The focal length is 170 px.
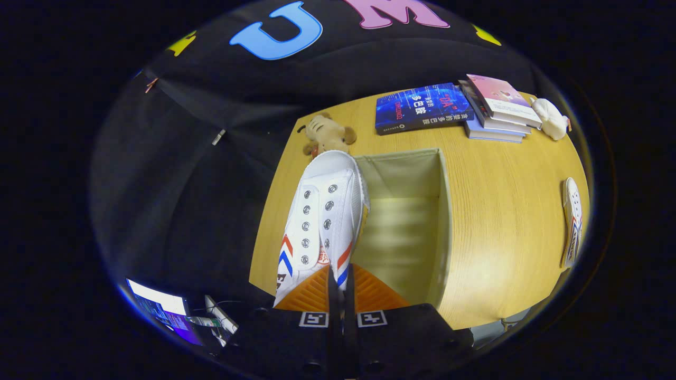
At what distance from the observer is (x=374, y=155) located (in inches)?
8.70

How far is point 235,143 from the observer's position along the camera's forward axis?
80.8 cm

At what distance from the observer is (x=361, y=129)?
50.0 centimetres

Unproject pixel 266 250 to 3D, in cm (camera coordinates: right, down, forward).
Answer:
(-23.9, 19.3, 48.3)

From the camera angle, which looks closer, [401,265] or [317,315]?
[317,315]

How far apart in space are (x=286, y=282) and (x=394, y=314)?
10.6cm

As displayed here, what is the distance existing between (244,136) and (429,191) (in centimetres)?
95.8

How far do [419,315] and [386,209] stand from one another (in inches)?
11.89

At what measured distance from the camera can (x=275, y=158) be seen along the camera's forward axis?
39.08 inches

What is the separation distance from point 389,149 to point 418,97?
0.686 feet

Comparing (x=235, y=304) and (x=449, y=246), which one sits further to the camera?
(x=235, y=304)

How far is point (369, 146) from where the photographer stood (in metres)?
0.453

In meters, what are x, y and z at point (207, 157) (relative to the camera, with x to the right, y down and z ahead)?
(-0.705, -0.238, 0.677)

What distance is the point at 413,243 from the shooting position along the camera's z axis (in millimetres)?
300

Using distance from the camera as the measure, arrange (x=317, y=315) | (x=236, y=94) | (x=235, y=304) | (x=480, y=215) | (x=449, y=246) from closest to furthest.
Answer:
(x=317, y=315)
(x=449, y=246)
(x=480, y=215)
(x=236, y=94)
(x=235, y=304)

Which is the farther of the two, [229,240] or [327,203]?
[229,240]

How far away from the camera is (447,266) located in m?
0.126

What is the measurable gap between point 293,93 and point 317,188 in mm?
722

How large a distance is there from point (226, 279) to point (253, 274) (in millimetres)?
432

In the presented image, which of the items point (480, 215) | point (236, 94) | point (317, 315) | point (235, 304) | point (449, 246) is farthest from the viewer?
point (235, 304)

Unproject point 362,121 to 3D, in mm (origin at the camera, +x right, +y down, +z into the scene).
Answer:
(63, -286, 518)

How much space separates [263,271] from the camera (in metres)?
0.451

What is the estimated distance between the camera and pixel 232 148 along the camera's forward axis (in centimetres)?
79.3
